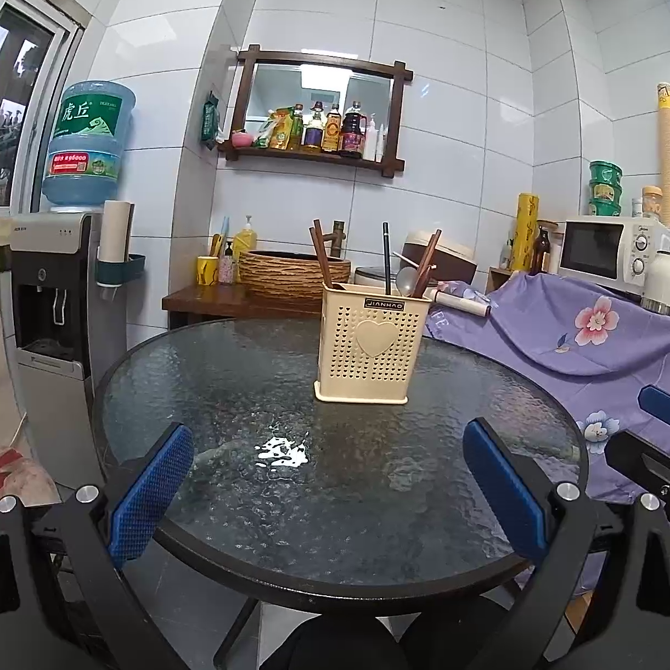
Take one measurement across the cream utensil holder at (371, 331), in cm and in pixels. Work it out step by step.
Actual size ≈ 13.6 cm
Edges: (319, 341), (418, 350)
Size in pixels = √((418 − 319)² + (350 − 341)²) = 99 px
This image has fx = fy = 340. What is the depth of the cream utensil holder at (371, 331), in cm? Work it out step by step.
Depth = focal length × actual size / size in pixels = 340 × 13.6 / 99 = 46.7 cm
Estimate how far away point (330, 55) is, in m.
1.161
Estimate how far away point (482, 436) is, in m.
0.096
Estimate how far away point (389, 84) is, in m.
1.215
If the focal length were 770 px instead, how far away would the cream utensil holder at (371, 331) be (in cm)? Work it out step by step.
Depth = focal length × actual size / size in pixels = 770 × 13.6 / 99 = 105.8 cm
